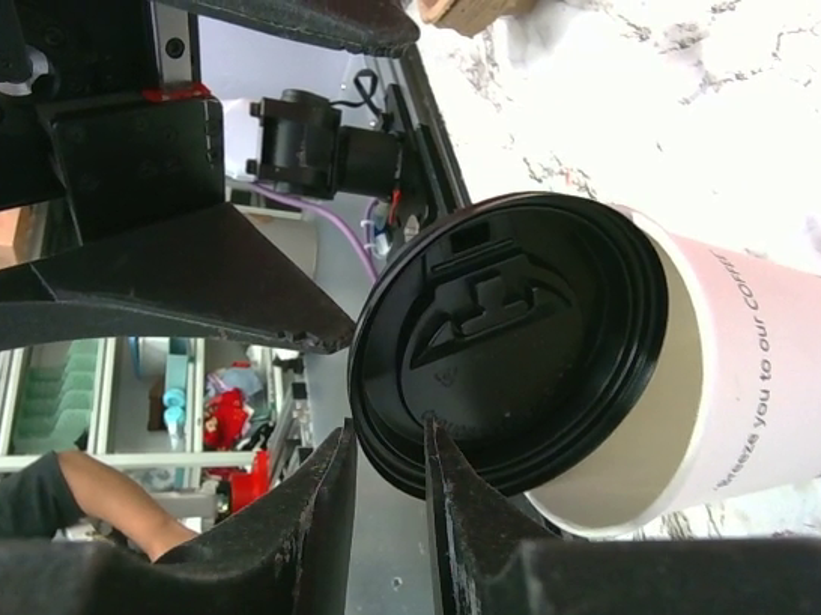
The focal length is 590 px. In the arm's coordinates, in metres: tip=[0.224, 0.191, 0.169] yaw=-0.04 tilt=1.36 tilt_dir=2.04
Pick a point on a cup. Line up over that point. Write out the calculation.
Cup: at (766, 394)
Where the gripper would land: (529, 441)
Gap right in the picture ~ 0.048 m
Gap up in the picture ~ 0.009 m
Picture right, in the arm's axes = (cos(yaw), sin(yaw)) = (cos(-0.04), sin(-0.04)) = (0.999, -0.040)
Picture up, in the arm's axes = (-sin(yaw), cos(yaw)) = (0.040, 0.999)
Move = gap right * picture right + gap up * picture up = 0.048 * (0.999, -0.040) + 0.009 * (0.040, 0.999) = (0.048, 0.007) m
Goal = tip + move = (0.224, 0.191) + (0.048, 0.007) = (0.272, 0.198) m
Length of the move = sqrt(0.048**2 + 0.007**2) = 0.049 m
Lined up before moving (within 0.02 m)? 0.049 >= 0.02, so no
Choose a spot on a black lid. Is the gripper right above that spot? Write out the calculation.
Black lid: at (511, 324)
Where the gripper would land: (529, 441)
Gap right in the picture ~ 0.013 m, after correcting for the viewing angle (in raw pixels, the point is left of the landing spot)
Gap up in the picture ~ 0.030 m
Picture right, in the arm's axes = (cos(yaw), sin(yaw)) = (cos(-0.04), sin(-0.04)) = (0.999, -0.040)
Picture up, in the arm's axes = (-sin(yaw), cos(yaw)) = (0.040, 0.999)
Move = gap right * picture right + gap up * picture up = 0.013 * (0.999, -0.040) + 0.030 * (0.040, 0.999) = (0.014, 0.029) m
Goal = tip + move = (0.224, 0.191) + (0.014, 0.029) = (0.238, 0.220) m
Length of the move = sqrt(0.014**2 + 0.029**2) = 0.032 m
Lined up (within 0.02 m)? 0.032 >= 0.02, so no
